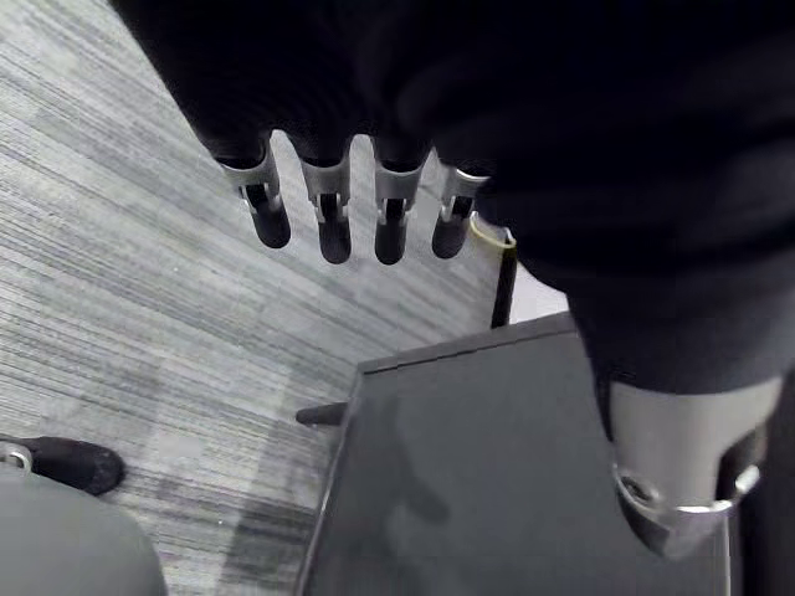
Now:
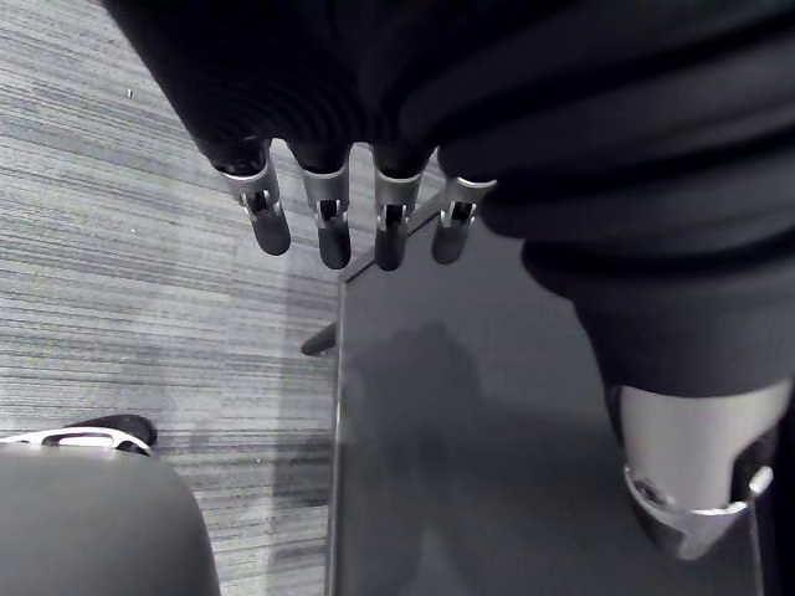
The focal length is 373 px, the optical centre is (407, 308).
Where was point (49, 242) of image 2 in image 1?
[95, 260]
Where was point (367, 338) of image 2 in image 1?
[374, 430]
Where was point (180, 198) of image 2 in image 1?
[229, 252]
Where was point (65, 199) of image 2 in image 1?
[124, 226]
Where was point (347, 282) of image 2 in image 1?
[364, 374]
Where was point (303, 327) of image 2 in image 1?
[303, 394]
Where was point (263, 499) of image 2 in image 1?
[213, 567]
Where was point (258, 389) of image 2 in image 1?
[243, 446]
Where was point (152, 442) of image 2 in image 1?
[120, 477]
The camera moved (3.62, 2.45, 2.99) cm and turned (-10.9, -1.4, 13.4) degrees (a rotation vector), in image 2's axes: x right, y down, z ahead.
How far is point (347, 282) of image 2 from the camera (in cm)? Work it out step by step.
In image 1: (364, 374)
Lens distortion: small
Without the rotation = (364, 374) rotated by (10.9, 1.4, -13.4) degrees = (382, 310)
Shift in x = 382 − 347 = 35 px
Pixels from centre = 382 − 407 = -25 px
Depth = (focal length × move right − pixels from centre × move ahead) ÷ shift = (373 × 3.62 − (-25) × 2.99) ÷ 35 = (1350.26 − (-74.75)) ÷ 35 = 1425.01 ÷ 35 = 40.7 cm
